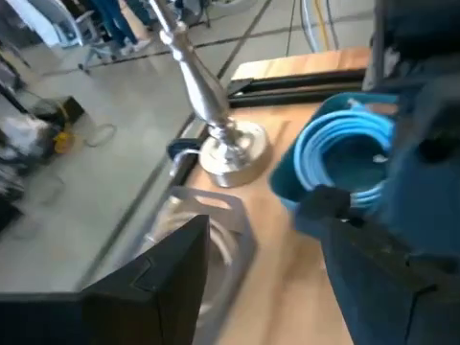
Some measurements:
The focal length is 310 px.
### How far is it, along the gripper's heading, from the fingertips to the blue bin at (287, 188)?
28.6 cm ahead.

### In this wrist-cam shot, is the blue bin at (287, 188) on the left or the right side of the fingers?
That's right.

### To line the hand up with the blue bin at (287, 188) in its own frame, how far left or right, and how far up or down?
The gripper should go 5.4 cm right and 10.2 cm down.

